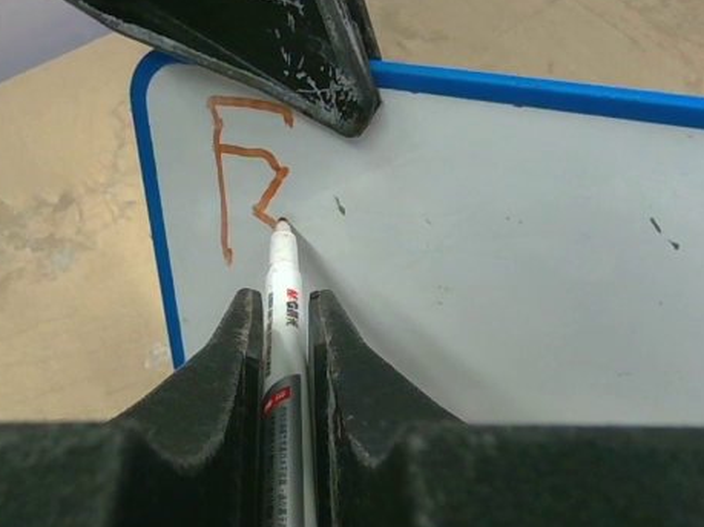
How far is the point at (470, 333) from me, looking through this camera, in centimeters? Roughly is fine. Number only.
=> 20
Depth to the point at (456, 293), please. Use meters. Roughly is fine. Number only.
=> 0.19
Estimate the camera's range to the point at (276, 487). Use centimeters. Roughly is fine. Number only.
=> 10
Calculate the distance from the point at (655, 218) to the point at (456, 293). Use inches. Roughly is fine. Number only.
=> 2
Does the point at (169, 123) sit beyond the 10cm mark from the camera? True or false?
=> true
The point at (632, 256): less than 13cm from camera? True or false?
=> false
